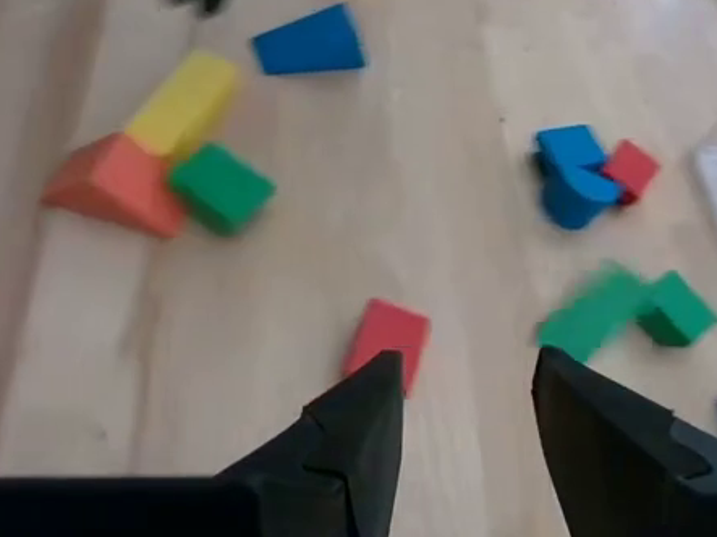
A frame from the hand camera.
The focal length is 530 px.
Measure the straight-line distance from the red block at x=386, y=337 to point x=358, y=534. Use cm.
16.1

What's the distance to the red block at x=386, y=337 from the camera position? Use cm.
22.9

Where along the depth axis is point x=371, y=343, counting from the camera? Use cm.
22.7

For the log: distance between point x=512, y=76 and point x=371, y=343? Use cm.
23.8

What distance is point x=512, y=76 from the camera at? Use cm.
36.2

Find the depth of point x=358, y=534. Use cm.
6.9

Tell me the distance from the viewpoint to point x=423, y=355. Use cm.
25.1

